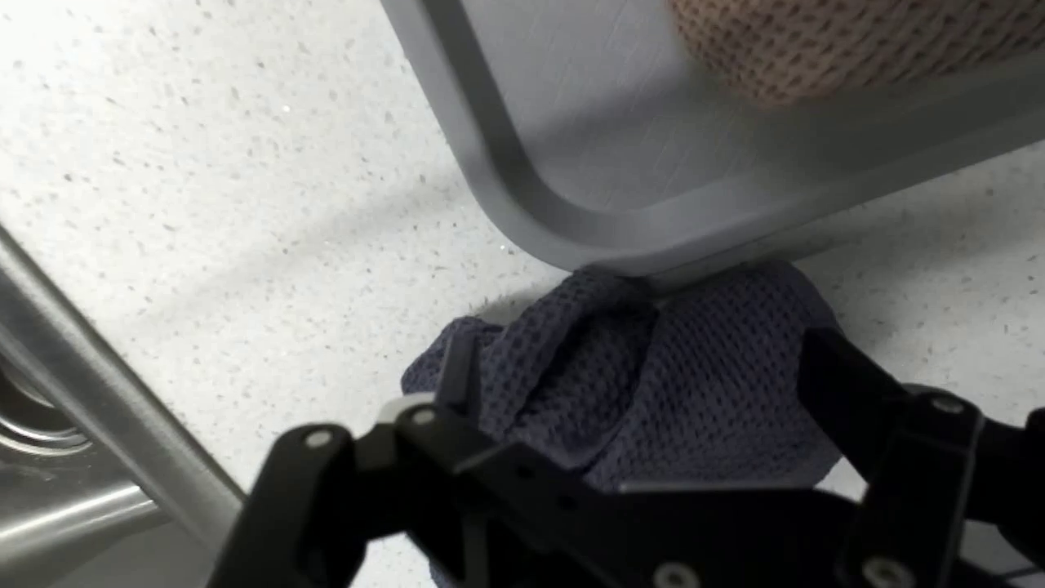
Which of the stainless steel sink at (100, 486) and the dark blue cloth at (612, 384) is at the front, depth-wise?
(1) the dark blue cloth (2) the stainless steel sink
(1)
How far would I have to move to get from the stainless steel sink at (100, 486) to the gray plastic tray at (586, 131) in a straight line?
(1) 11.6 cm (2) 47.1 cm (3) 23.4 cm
(2)
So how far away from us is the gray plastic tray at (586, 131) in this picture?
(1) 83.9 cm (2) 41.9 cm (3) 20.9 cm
(3)
